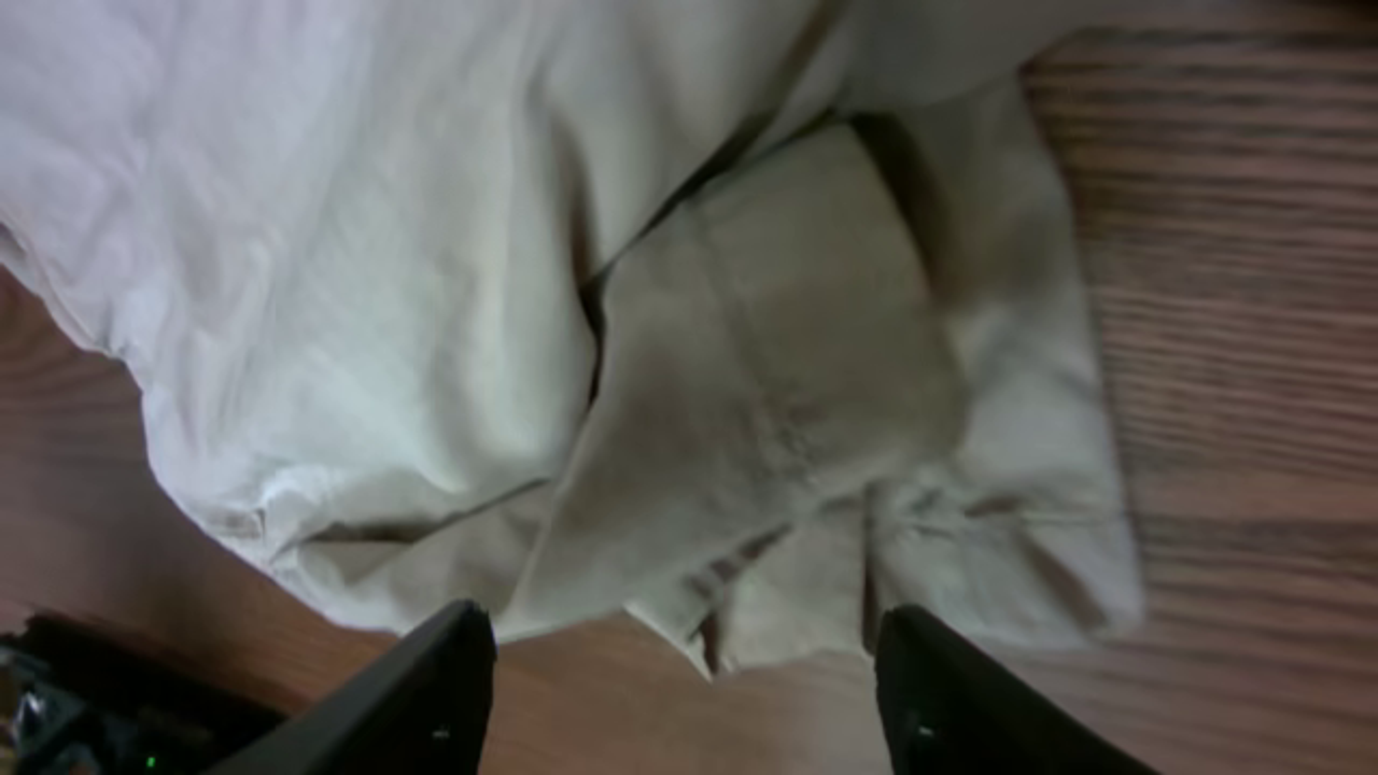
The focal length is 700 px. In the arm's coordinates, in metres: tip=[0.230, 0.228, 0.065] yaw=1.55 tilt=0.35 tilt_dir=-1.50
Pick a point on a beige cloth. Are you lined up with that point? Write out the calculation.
Beige cloth: pixel (332, 186)
Where the gripper would land: (756, 487)
Error right in the picture ≈ -0.098 m
Error up in the picture ≈ 0.046 m
Picture right, in the arm's axes = (cos(yaw), sin(yaw)) = (cos(1.55), sin(1.55)) = (0.021, 1.000)
Picture up, in the arm's axes = (-sin(yaw), cos(yaw)) = (-1.000, 0.021)
Move = error right * picture right + error up * picture up = -0.098 * (0.021, 1.000) + 0.046 * (-1.000, 0.021) = (-0.048, -0.097) m
New position = tip + move = (0.230, 0.228) + (-0.048, -0.097) = (0.182, 0.131) m
Distance to move = sqrt((-0.048)^2 + (-0.097)^2) = 0.108 m
Lined up (within 0.02 m)? 0.108 >= 0.02, so no
